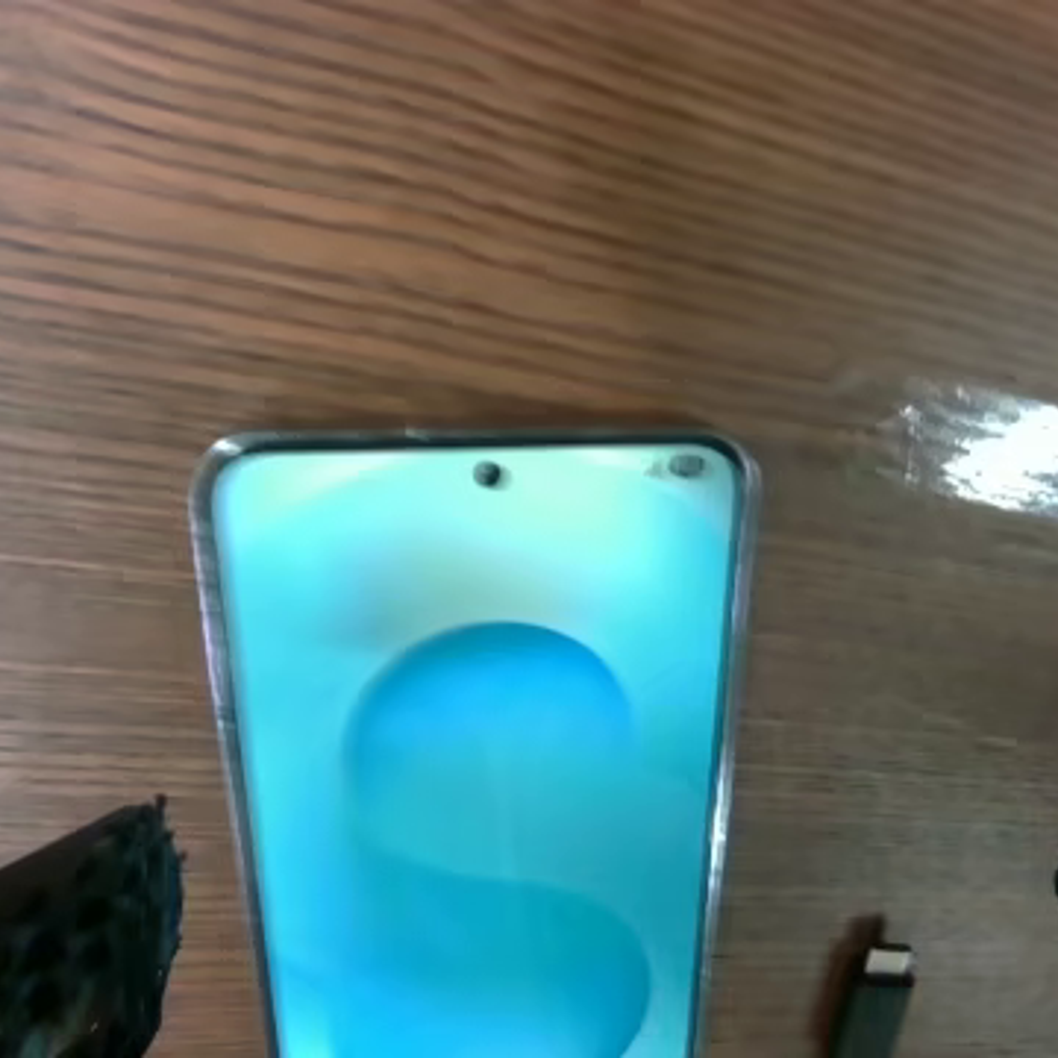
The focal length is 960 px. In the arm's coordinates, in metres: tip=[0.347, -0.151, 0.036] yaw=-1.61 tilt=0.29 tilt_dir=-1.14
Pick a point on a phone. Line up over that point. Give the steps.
Phone: pixel (474, 589)
Spot straight below the gripper: (562, 684)
Error right in the picture ~ -0.011 m
Error up in the picture ~ 0.015 m
Picture right, in the arm's axes = (cos(yaw), sin(yaw)) = (cos(-1.61), sin(-1.61)) = (-0.039, -0.999)
Picture up, in the arm's axes = (-sin(yaw), cos(yaw)) = (0.999, -0.039)
Move = error right * picture right + error up * picture up = -0.011 * (-0.039, -0.999) + 0.015 * (0.999, -0.039) = (0.015, 0.010) m
Target = tip + move = (0.347, -0.151) + (0.015, 0.010) = (0.362, -0.141) m
Length of the move = sqrt(0.015**2 + 0.010**2) = 0.018 m
Lined up before moving (within 0.02 m)? 0.018 < 0.02, so yes
